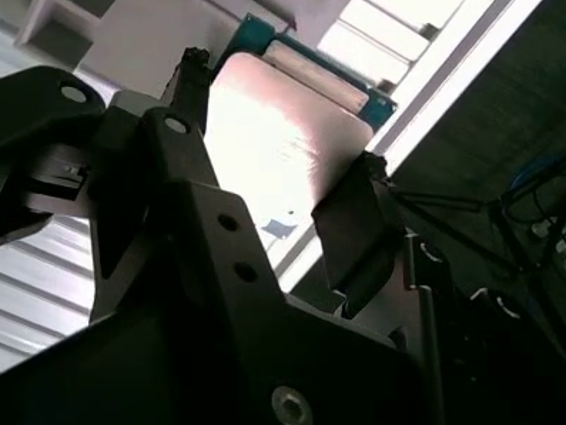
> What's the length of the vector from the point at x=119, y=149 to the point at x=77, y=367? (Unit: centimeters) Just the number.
4.8
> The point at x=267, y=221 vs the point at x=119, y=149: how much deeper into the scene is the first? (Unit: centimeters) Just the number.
5.9
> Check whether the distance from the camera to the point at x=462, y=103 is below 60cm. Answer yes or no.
no
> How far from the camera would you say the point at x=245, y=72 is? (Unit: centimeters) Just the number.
13.1
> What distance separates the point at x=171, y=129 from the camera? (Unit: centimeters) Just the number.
10.5
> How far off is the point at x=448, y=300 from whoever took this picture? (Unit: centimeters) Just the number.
10.5
